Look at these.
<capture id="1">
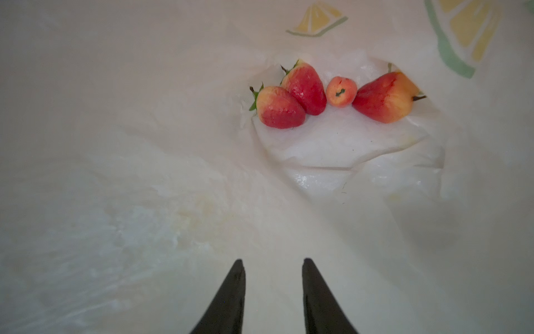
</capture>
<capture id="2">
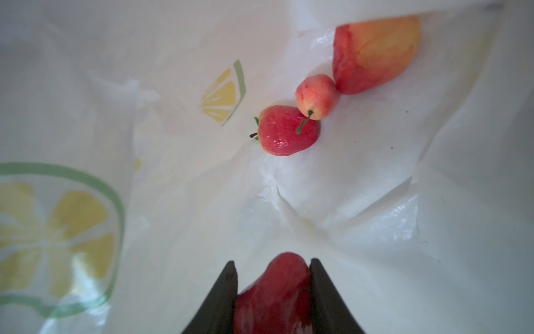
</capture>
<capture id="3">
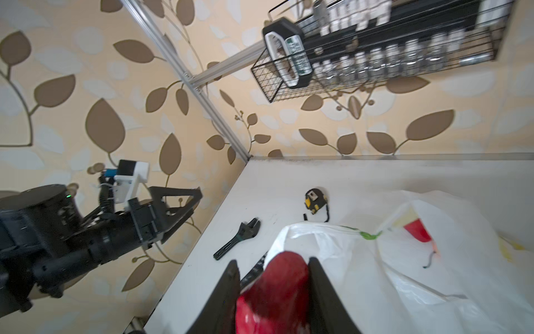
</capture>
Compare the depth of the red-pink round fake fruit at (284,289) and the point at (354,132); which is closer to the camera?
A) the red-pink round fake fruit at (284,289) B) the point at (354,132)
A) the red-pink round fake fruit at (284,289)
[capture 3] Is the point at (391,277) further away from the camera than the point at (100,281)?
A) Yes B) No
B) No
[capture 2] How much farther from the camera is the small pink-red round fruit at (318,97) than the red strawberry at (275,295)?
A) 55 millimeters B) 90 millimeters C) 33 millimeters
B) 90 millimeters
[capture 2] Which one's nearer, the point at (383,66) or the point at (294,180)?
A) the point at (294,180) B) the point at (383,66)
B) the point at (383,66)
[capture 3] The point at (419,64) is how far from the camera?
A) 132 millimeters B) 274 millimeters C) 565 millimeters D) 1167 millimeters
B) 274 millimeters
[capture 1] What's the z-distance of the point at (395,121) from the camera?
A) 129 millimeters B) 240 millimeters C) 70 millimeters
B) 240 millimeters
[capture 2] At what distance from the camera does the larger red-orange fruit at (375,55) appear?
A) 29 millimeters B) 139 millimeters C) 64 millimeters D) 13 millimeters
B) 139 millimeters
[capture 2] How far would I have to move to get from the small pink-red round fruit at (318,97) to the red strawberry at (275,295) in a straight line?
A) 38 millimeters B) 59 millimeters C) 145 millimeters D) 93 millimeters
C) 145 millimeters
